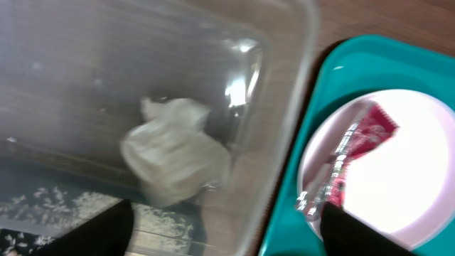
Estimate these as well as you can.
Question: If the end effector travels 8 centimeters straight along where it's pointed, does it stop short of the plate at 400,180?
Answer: yep

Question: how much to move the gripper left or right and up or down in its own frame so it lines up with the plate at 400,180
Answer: right 19.8 centimeters, down 9.6 centimeters

